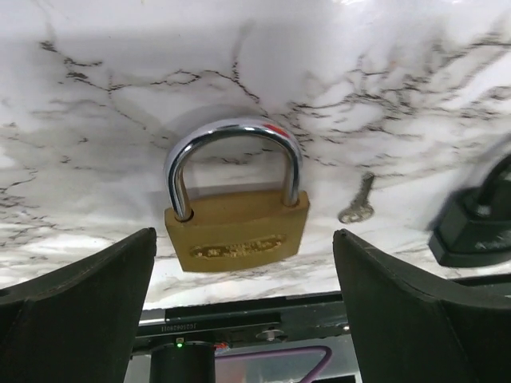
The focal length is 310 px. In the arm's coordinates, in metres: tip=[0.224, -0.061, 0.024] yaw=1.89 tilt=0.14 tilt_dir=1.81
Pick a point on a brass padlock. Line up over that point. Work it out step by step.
Brass padlock: at (240, 230)
Spot straight below the gripper: (244, 234)
Offset right in the picture ≈ -0.002 m
Offset up in the picture ≈ 0.003 m
Picture right, in the arm's axes = (cos(yaw), sin(yaw)) = (cos(1.89), sin(1.89)) = (-0.314, 0.949)
Picture up, in the arm's axes = (-sin(yaw), cos(yaw)) = (-0.949, -0.314)
Move = offset right * picture right + offset up * picture up = -0.002 * (-0.314, 0.949) + 0.003 * (-0.949, -0.314) = (-0.002, -0.003) m
Target = tip + move = (0.224, -0.061) + (-0.002, -0.003) = (0.222, -0.064) m
Length of the move = sqrt((-0.002)^2 + (-0.003)^2) = 0.004 m
Lined up before the move (within 0.02 m)? 0.004 < 0.02, so yes
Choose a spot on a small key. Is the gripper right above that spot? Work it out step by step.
Small key: at (359, 211)
Spot straight below the gripper: (244, 234)
Offset right in the picture ≈ 0.066 m
Offset up in the picture ≈ -0.016 m (as if seen from straight overhead; perspective puts the point's pixel above the landing spot)
Picture right, in the arm's axes = (cos(yaw), sin(yaw)) = (cos(1.89), sin(1.89)) = (-0.314, 0.949)
Picture up, in the arm's axes = (-sin(yaw), cos(yaw)) = (-0.949, -0.314)
Move = offset right * picture right + offset up * picture up = 0.066 * (-0.314, 0.949) + (-0.016) * (-0.949, -0.314) = (-0.006, 0.068) m
Target = tip + move = (0.224, -0.061) + (-0.006, 0.068) = (0.218, 0.007) m
Length of the move = sqrt((-0.006)^2 + 0.068^2) = 0.068 m
Lined up (within 0.02 m)? 0.068 >= 0.02, so no
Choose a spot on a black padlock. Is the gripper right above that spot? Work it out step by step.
Black padlock: at (471, 237)
Spot straight below the gripper: (244, 234)
Offset right in the picture ≈ 0.121 m
Offset up in the picture ≈ -0.017 m
Picture right, in the arm's axes = (cos(yaw), sin(yaw)) = (cos(1.89), sin(1.89)) = (-0.314, 0.949)
Picture up, in the arm's axes = (-sin(yaw), cos(yaw)) = (-0.949, -0.314)
Move = offset right * picture right + offset up * picture up = 0.121 * (-0.314, 0.949) + (-0.017) * (-0.949, -0.314) = (-0.022, 0.120) m
Target = tip + move = (0.224, -0.061) + (-0.022, 0.120) = (0.202, 0.059) m
Length of the move = sqrt((-0.022)^2 + 0.120^2) = 0.122 m
Lined up (within 0.02 m)? 0.122 >= 0.02, so no
